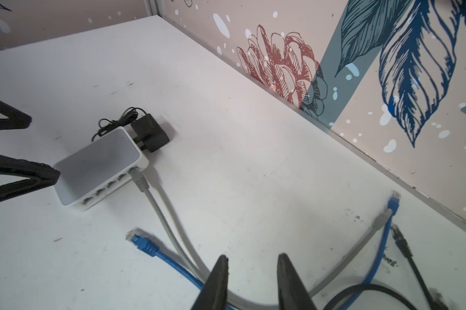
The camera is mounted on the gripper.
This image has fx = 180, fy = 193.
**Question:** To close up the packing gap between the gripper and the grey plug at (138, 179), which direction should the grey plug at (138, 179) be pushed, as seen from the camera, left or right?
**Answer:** Right

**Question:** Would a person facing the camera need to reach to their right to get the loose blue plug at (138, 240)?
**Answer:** Yes

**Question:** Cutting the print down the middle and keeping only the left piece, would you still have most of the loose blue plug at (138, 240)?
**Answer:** Yes

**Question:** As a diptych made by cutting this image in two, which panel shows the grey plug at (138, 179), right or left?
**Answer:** Left

